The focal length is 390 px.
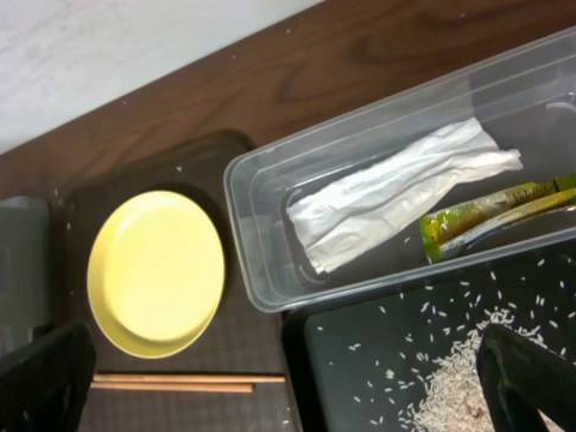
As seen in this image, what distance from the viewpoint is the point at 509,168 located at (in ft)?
1.11

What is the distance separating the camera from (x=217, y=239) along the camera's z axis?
425 mm

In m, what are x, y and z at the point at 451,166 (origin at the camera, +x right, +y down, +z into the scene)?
(0.147, -0.045, 0.351)

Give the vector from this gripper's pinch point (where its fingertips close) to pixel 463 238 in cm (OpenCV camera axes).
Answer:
(15.1, -1.6, 23.7)

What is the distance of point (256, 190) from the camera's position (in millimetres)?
364

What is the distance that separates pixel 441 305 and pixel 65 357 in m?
0.33

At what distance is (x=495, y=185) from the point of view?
34.8cm

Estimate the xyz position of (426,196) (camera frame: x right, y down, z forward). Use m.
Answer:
(0.126, -0.018, 0.355)

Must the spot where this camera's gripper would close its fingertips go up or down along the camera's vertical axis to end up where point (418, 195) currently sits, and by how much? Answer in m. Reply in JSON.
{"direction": "up", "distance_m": 0.054}

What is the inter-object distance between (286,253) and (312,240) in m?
0.03

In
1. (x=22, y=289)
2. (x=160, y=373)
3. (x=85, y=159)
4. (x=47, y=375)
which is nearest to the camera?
(x=47, y=375)

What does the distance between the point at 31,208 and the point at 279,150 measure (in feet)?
1.24

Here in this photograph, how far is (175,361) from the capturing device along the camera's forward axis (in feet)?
1.41

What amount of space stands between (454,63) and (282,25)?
0.651ft

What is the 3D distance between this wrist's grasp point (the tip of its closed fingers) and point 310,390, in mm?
315

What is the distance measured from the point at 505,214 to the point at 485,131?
0.08 metres

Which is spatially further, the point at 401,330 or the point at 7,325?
the point at 7,325

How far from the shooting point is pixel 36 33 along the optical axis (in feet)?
1.29

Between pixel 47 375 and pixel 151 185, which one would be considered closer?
pixel 47 375

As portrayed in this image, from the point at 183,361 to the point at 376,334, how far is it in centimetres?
21.3

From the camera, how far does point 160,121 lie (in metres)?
0.49

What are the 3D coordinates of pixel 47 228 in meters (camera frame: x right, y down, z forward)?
(-0.328, 0.017, 0.522)

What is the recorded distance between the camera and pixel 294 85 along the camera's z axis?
43.9cm

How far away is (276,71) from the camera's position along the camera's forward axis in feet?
1.47

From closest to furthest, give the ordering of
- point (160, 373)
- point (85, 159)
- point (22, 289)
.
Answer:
point (160, 373), point (22, 289), point (85, 159)

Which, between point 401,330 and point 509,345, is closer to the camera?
point 509,345

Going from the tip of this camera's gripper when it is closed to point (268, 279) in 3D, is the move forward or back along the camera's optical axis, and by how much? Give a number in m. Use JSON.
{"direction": "forward", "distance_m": 0.234}
